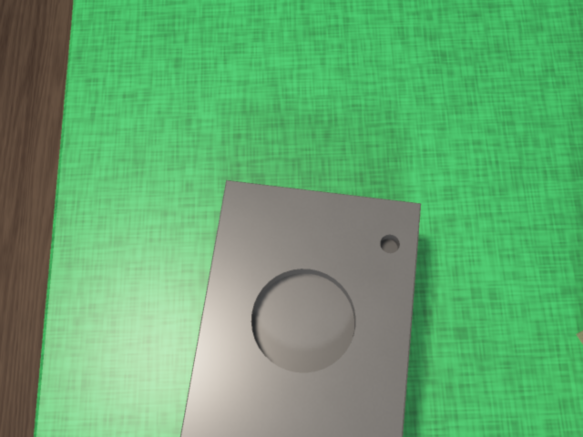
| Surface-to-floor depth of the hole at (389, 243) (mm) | 6 |
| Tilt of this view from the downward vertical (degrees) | 19 |
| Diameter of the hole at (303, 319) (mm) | 39 |
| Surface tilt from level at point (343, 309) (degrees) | 0 |
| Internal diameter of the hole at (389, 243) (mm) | 8 |
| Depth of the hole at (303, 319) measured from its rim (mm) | 7 |
